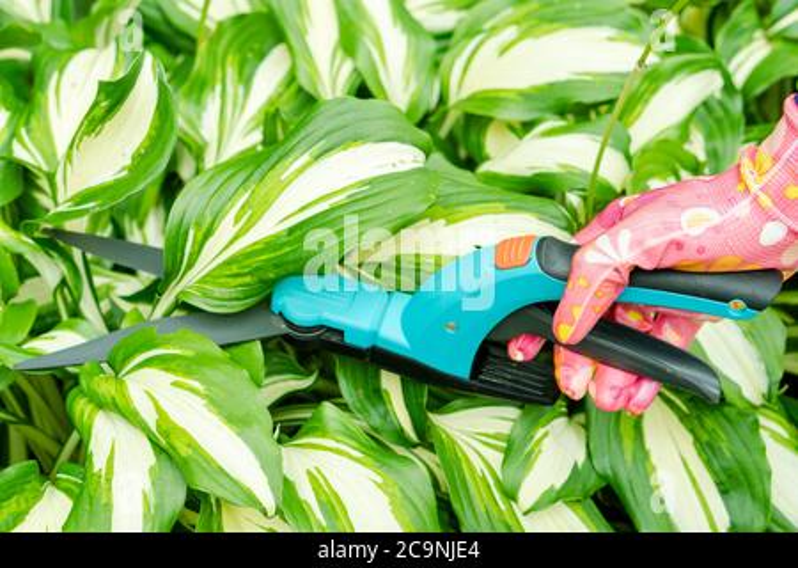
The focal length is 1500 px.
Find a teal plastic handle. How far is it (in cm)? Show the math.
Location: (449, 307)
Edges: (275, 311), (754, 311)
Size in the image = 754 - 275 = 479 px
Actual size ≈ 20.7 cm
Distance = focal length × actual size / size in the image = 1500 × 20.7 / 479 = 64.8 cm
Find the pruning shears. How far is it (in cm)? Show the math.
Location: (453, 320)
Edges: (22, 362), (756, 315)
Size in the image = √((756 - 22)² + (362 - 315)²) = 736 px
Actual size ≈ 31.5 cm
Distance = focal length × actual size / size in the image = 1500 × 31.5 / 736 = 64.2 cm
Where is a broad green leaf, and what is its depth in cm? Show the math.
Location: (293, 203)
Edges: (165, 277), (421, 132)
Size in the image = √((421 - 165)² + (277 - 132)²) = 294 px
Actual size ≈ 13.3 cm
Distance = focal length × actual size / size in the image = 1500 × 13.3 / 294 = 67.9 cm
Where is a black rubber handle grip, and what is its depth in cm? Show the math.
Location: (676, 279)
Edges: (538, 256), (777, 293)
Size in the image = √((777 - 538)² + (293 - 256)²) = 242 px
Actual size ≈ 9.4 cm
Distance = focal length × actual size / size in the image = 1500 × 9.4 / 242 = 58.3 cm
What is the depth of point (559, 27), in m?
0.76
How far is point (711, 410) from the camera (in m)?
0.71
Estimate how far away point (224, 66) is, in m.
0.76
